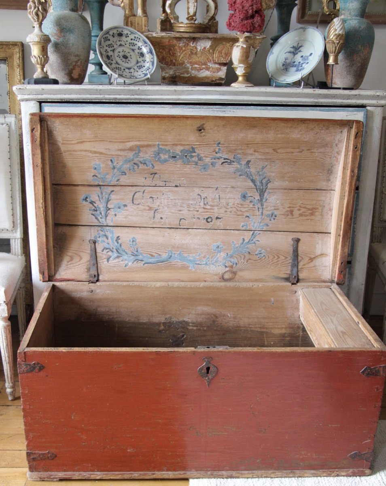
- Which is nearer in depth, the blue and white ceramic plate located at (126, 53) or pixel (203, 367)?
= pixel (203, 367)
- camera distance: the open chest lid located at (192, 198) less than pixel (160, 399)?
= no
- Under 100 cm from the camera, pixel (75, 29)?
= no
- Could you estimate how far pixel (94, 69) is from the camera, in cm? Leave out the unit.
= 263.9
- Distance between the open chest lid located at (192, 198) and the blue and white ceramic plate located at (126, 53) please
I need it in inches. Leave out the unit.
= 21.4
